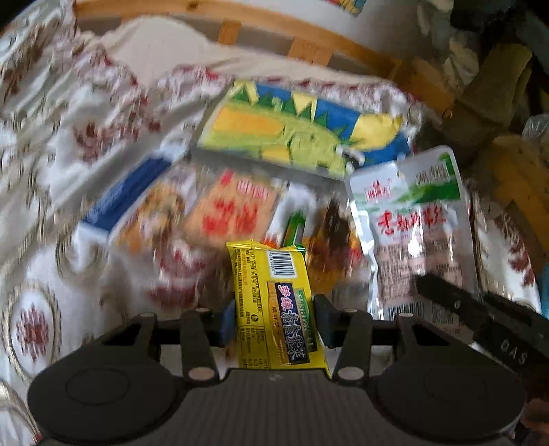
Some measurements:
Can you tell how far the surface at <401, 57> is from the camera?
approx. 608 mm

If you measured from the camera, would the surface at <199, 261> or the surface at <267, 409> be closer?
the surface at <267, 409>

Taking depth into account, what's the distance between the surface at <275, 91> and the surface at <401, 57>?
approx. 543 mm

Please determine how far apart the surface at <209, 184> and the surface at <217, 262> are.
approx. 83 mm

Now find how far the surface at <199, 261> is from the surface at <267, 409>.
approx. 195 mm

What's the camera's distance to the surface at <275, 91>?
approx. 447 mm

